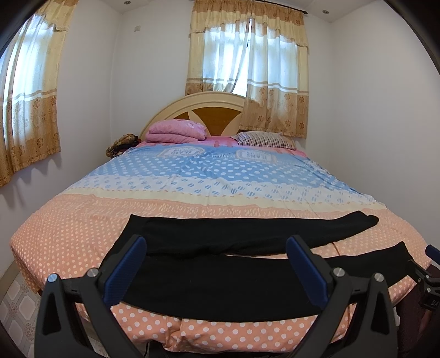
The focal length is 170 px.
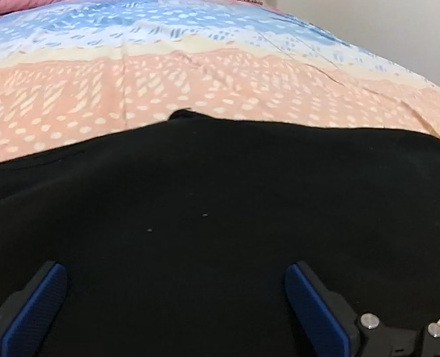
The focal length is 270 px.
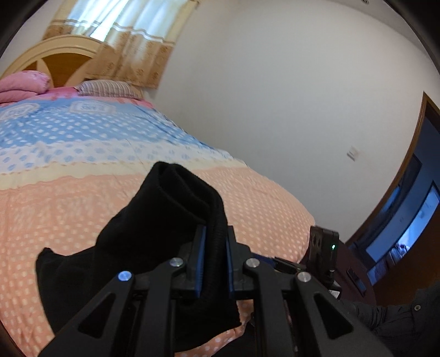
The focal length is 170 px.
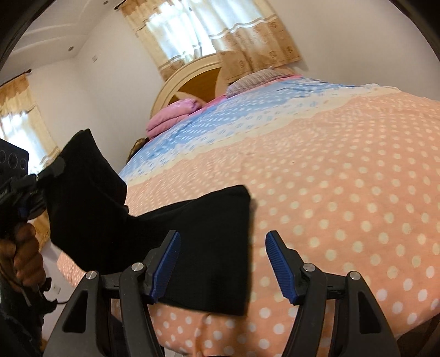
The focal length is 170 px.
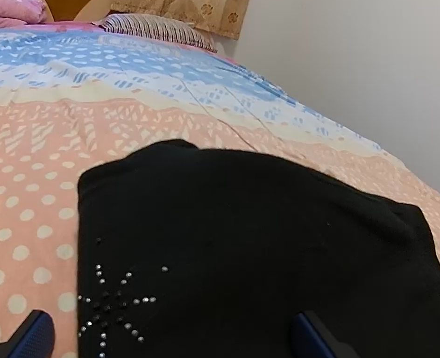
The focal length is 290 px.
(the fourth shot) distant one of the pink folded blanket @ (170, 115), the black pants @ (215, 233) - the pink folded blanket
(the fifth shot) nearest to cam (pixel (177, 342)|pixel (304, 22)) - pixel (177, 342)
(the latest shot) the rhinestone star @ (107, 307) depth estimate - 0.08 meters
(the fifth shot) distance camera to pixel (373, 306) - 0.12 meters
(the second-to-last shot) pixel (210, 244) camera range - 0.17 meters
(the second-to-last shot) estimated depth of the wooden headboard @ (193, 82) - 1.62 meters
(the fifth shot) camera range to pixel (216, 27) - 1.77 meters
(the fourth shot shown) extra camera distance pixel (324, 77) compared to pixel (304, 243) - 1.22 meters
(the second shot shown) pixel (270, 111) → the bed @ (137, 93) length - 0.13 meters
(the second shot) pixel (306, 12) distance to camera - 1.85 meters
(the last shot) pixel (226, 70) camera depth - 0.96 meters
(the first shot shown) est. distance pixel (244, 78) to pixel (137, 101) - 1.35 meters
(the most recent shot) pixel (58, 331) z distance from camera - 0.09 meters
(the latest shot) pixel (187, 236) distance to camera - 0.10 meters
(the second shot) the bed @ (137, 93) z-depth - 0.24 meters
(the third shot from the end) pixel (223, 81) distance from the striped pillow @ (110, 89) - 1.08 meters
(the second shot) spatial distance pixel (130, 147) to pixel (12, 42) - 0.49 meters
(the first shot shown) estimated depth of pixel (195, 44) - 1.46 meters
